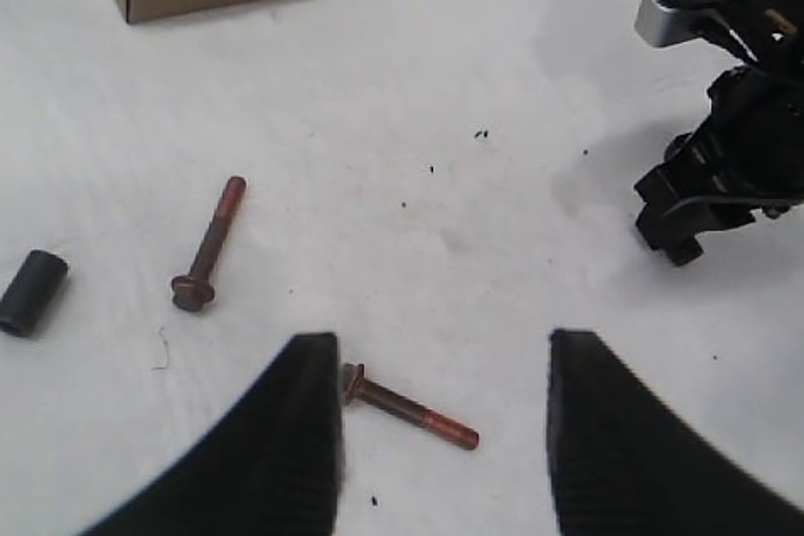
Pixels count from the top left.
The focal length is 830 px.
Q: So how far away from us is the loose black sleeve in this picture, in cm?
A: 35.3 cm
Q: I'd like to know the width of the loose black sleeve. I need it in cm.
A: 1.9 cm
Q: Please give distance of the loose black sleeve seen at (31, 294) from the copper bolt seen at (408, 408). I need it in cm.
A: 17.3 cm
